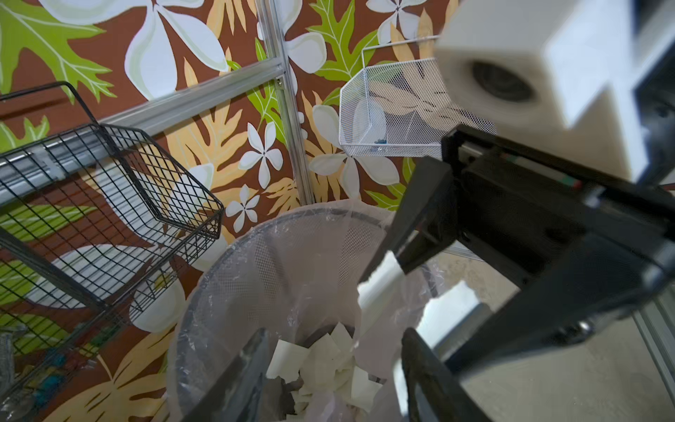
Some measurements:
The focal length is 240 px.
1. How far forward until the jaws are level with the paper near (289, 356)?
around 15.5 centimetres
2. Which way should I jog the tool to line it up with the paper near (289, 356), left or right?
left
